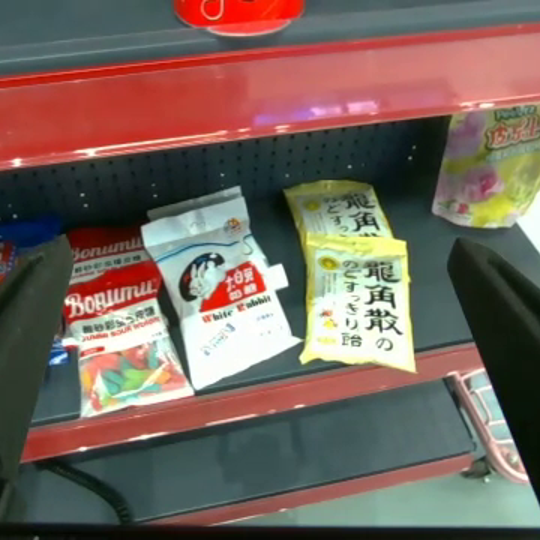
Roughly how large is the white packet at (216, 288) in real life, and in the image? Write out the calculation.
Physical size ≈ 20.7 cm
Endpoints: (187, 213), (247, 367)
Apparent size = √((247 − 187)² + (367 − 213)²) = 165 px
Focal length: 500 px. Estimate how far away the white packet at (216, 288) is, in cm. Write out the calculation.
Distance = focal length × physical size / apparent size = 500 × 20.7 / 165 = 62.7 cm
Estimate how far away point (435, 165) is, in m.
0.711
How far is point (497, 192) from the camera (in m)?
0.673
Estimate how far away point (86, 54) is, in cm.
22.5
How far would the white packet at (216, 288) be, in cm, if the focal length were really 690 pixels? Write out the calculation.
Distance = focal length × physical size / apparent size = 690 × 20.7 / 165 = 86.6 cm
